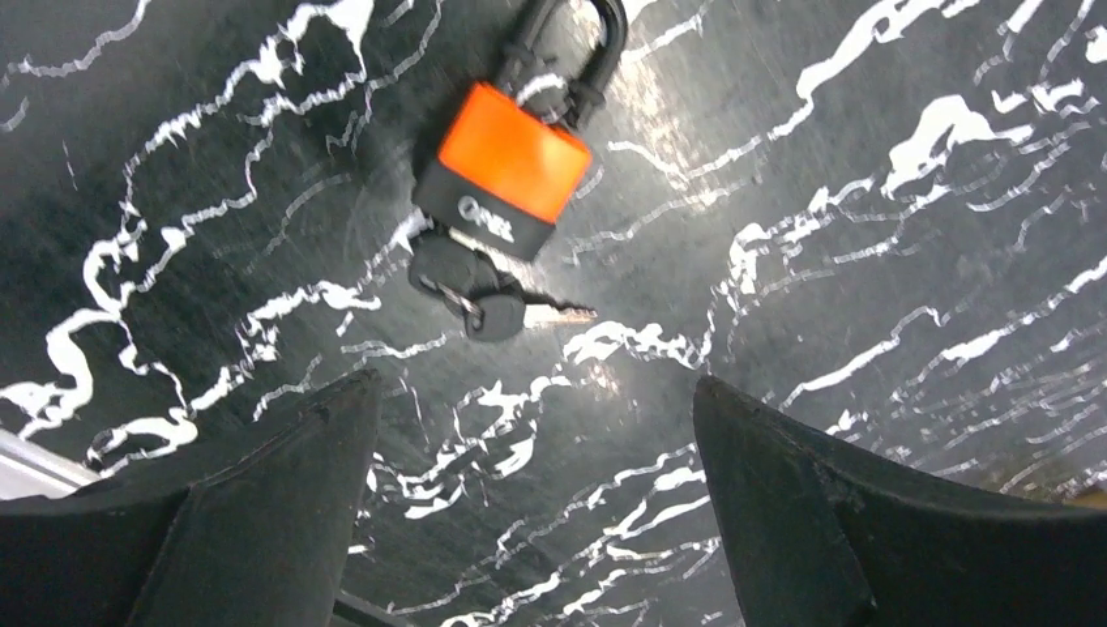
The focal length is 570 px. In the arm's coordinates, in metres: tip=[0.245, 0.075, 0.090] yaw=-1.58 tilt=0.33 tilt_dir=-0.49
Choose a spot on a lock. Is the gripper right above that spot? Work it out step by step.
Lock: at (498, 183)
Where the gripper would land: (505, 255)
Error right in the picture ≈ -0.003 m
Error up in the picture ≈ 0.037 m
Picture right, in the arm's axes = (cos(yaw), sin(yaw)) = (cos(-1.58), sin(-1.58)) = (-0.009, -1.000)
Picture up, in the arm's axes = (-sin(yaw), cos(yaw)) = (1.000, -0.009)
Move = error right · picture right + error up · picture up = -0.003 · (-0.009, -1.000) + 0.037 · (1.000, -0.009) = (0.037, 0.003) m
Goal = tip + move = (0.245, 0.075) + (0.037, 0.003) = (0.282, 0.078) m
Length of the move = √(0.037² + 0.003²) = 0.037 m
Lined up (within 0.02 m)? 0.037 ≥ 0.02, so no
